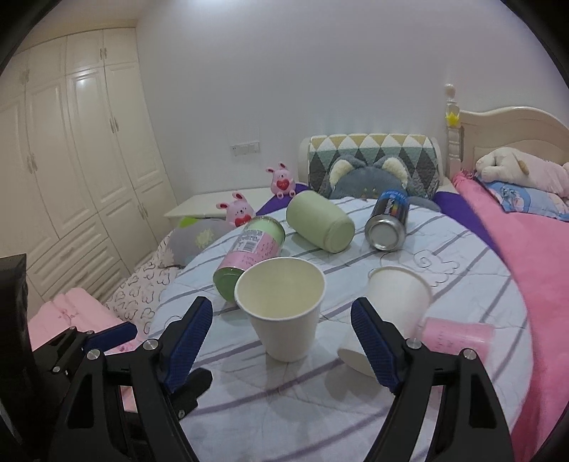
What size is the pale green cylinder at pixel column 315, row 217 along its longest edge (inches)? About 4.7in
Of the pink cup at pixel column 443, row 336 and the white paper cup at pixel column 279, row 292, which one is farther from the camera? The white paper cup
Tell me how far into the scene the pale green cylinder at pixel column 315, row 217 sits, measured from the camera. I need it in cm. About 32.9cm
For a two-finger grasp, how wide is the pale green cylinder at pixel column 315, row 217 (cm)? About 7.0cm
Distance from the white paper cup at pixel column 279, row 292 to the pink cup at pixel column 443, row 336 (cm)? About 15.1cm
